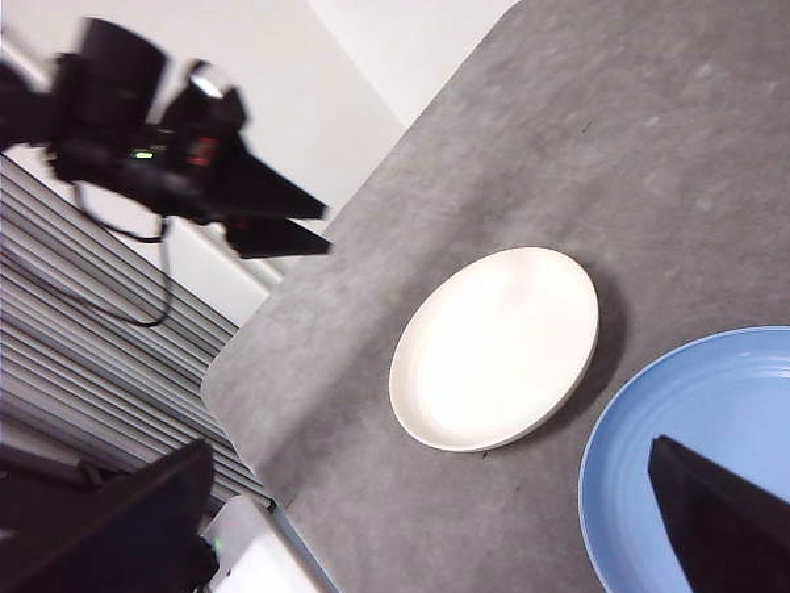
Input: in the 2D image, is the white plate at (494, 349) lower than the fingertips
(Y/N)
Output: N.
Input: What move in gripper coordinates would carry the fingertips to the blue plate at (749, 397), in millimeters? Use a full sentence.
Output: The gripper should go 189 millimeters to the right, 103 millimeters down and 208 millimeters forward.
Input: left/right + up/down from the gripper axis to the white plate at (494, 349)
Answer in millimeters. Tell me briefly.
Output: Shift 55 millimeters to the right and 140 millimeters down.
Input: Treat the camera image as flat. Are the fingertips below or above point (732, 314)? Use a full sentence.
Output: In the camera image, the fingertips are below point (732, 314).
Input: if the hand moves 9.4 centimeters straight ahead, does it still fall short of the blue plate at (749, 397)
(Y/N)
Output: Y.
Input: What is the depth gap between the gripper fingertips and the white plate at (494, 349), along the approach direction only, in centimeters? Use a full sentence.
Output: The along-axis distance from the fingertips to the white plate at (494, 349) works out to 35.8 centimeters.
